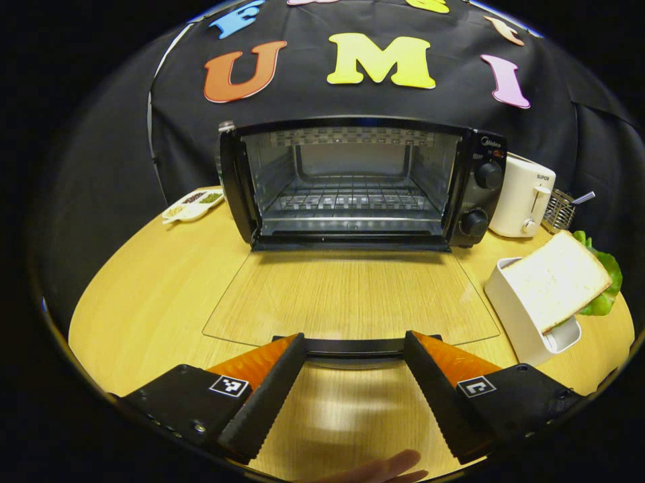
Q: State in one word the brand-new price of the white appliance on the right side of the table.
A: Unknown
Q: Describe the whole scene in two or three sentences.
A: A black toaster oven with its glass door open sits on a light wooden table, with a white toaster and a white container holding bread to its right. Behind it hangs a dark cloth decorated with colorful letters. The two jaws of a gripper, with orange inner surfaces and square black-and-white markers, reach in from the bottom, where part of a hand is also visible.
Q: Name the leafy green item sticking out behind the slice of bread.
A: Lettuce, by its look
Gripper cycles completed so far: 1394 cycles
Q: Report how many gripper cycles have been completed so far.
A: 1394 cycles
Q: I need to know if the white toaster at x=523, y=204 is closer than 50 cm to the camera.
A: Yep.
